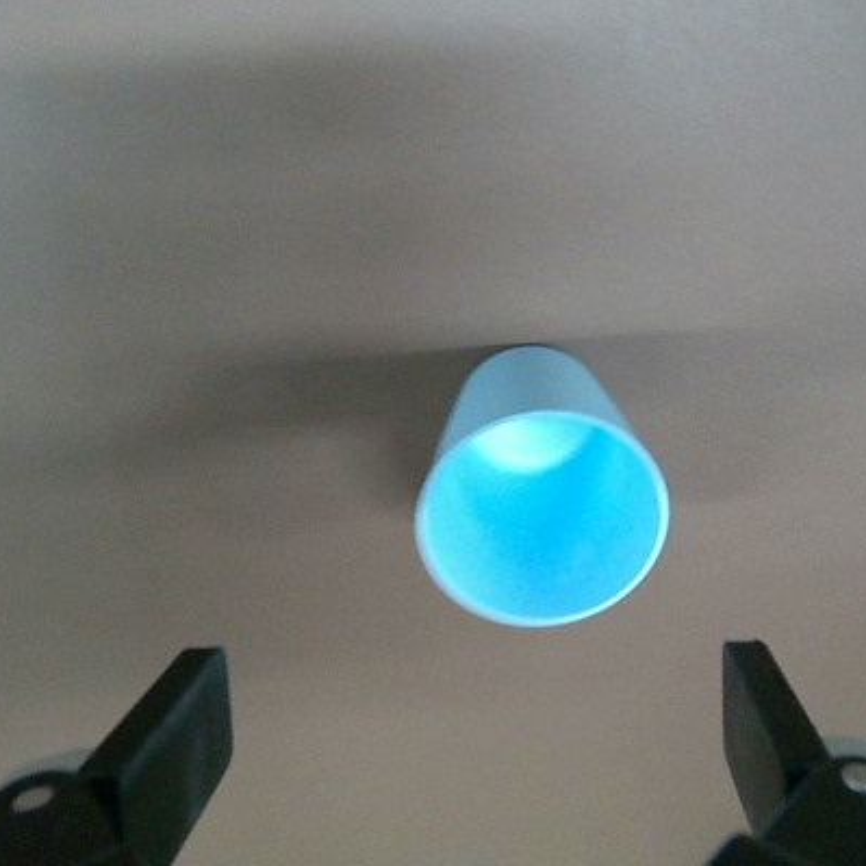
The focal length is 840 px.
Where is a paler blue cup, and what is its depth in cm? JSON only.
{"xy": [541, 519], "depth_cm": 31.1}
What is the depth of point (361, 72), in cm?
28.1
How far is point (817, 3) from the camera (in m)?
0.280
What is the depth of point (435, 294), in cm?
31.2
